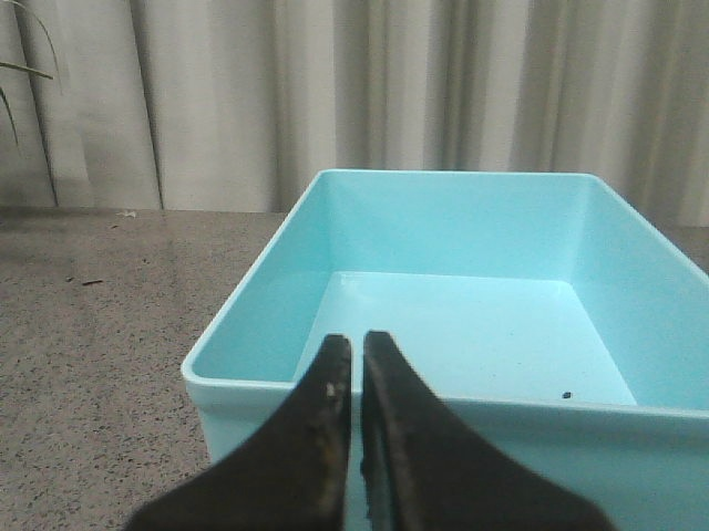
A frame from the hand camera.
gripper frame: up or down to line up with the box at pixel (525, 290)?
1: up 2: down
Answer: 2
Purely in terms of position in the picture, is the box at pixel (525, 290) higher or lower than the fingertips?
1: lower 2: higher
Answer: 2
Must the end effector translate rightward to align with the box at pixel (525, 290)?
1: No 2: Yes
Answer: 2
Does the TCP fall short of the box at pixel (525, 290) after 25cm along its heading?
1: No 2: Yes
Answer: 2
